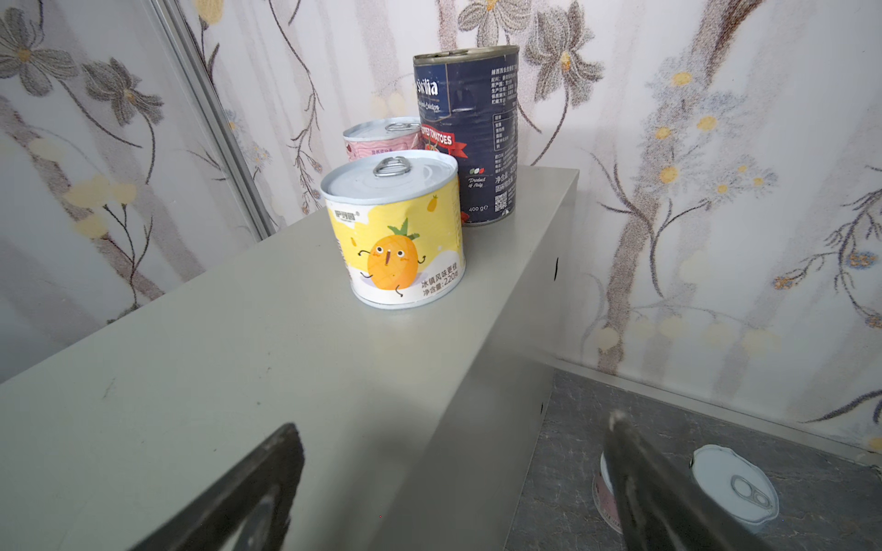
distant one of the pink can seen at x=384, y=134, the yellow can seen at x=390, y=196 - The pink can
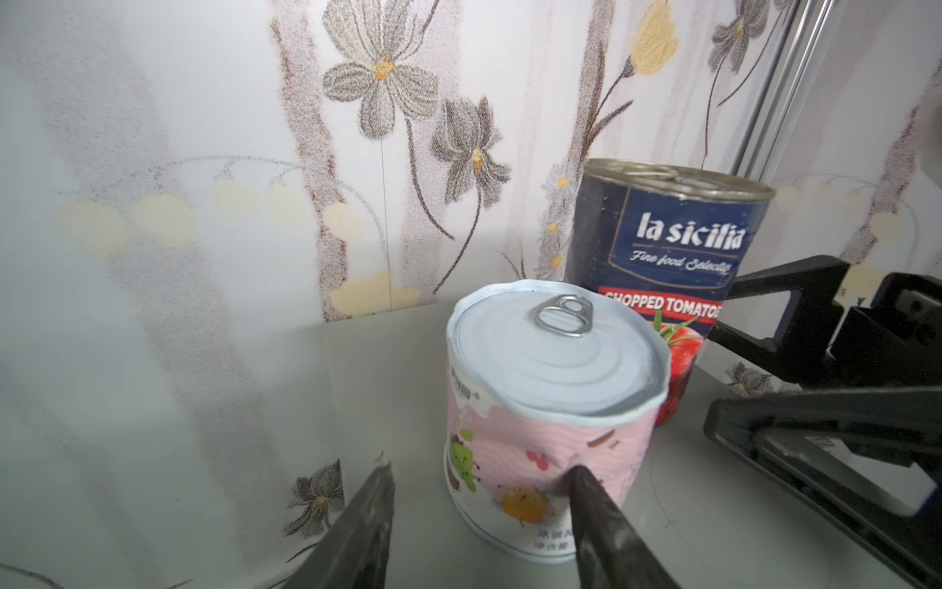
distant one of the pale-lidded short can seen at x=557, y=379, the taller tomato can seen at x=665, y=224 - The taller tomato can
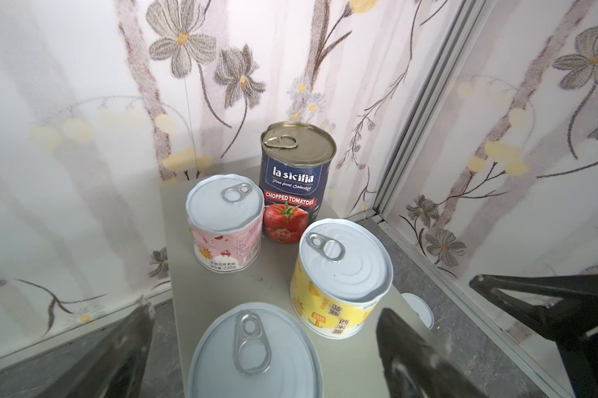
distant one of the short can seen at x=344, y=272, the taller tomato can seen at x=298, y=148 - The taller tomato can
